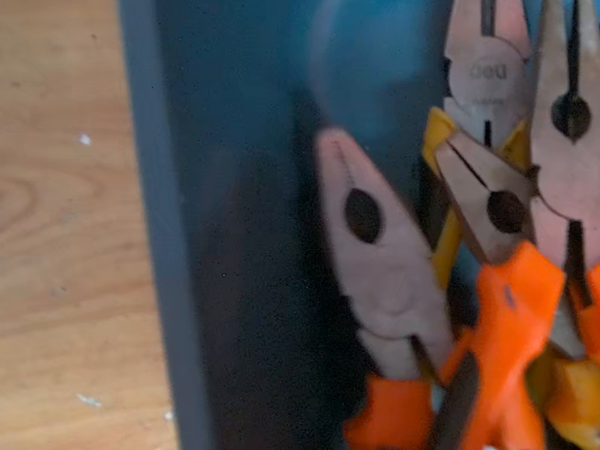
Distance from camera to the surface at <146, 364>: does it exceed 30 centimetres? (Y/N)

N

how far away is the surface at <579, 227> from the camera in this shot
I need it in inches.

about 3.4 inches

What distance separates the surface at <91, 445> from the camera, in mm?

about 158 millimetres

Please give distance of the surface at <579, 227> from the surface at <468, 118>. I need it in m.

about 0.038 metres

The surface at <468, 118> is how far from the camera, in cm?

about 10.8 centimetres

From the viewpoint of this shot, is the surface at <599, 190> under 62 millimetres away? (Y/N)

N

